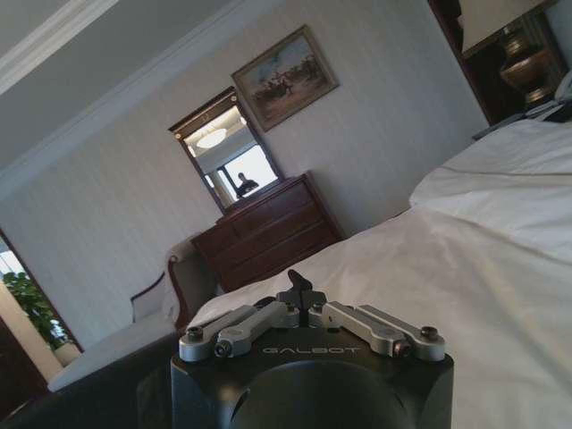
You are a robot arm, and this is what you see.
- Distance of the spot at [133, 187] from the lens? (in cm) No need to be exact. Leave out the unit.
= 356
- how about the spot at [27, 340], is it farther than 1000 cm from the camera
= no
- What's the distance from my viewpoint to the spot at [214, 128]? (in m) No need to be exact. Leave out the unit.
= 3.33
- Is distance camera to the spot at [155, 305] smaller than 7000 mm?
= yes
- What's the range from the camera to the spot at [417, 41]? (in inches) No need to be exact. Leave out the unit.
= 117
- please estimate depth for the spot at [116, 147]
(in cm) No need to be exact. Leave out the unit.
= 351
